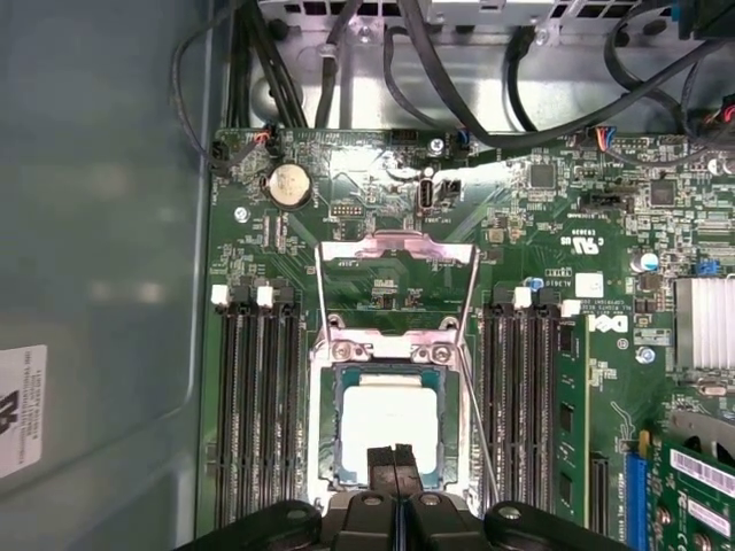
**How far is the spot at pixel (604, 201) from me, looking through this camera?
A. 8.4 inches
B. 14.2 inches
C. 24.0 inches**
A

**Distance of the spot at pixel (508, 344) from the lens?
A. 17.7 inches
B. 37.2 inches
C. 8.4 inches
D. 4.0 inches**
C

**Distance, the spot at pixel (628, 33) to the spot at pixel (604, 201)?
A. 1.0 inches
B. 2.6 inches
C. 4.0 inches
D. 1.6 inches**
C

**Compare the spot at pixel (411, 442) with the spot at pixel (628, 33): which one is closer to the camera?
A. the spot at pixel (628, 33)
B. the spot at pixel (411, 442)**
B

